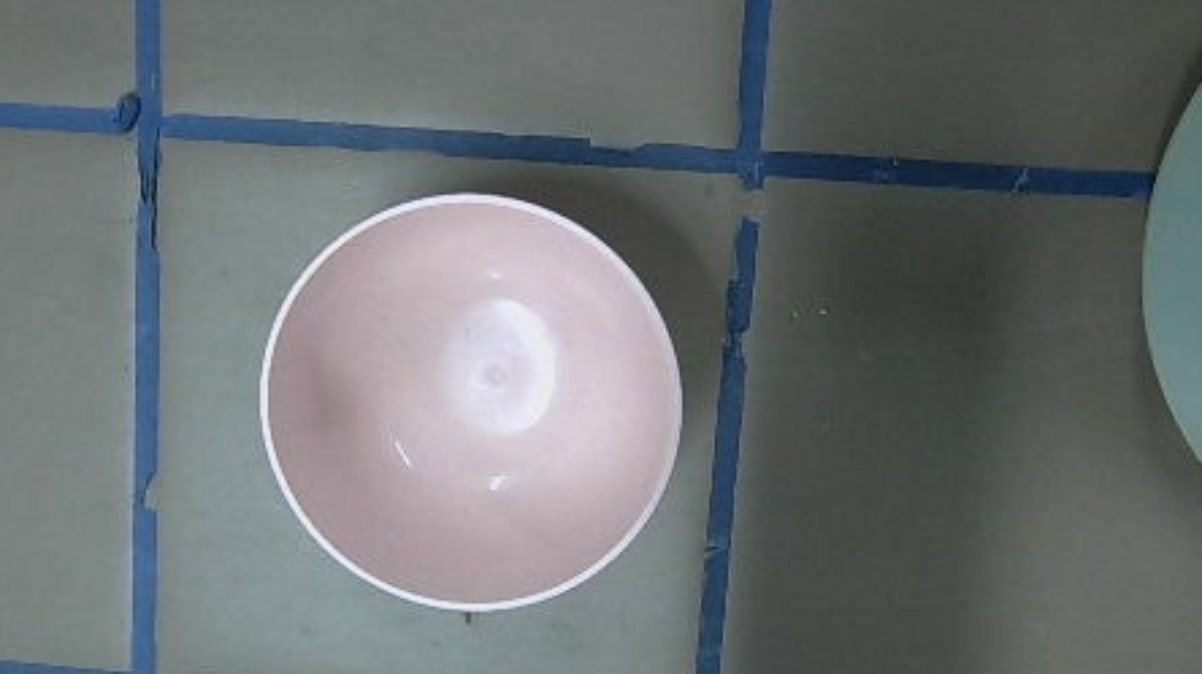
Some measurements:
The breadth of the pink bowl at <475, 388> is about 15.4 centimetres.
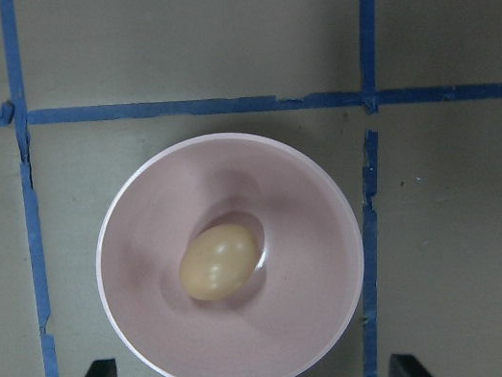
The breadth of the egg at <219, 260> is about 5.6 centimetres.
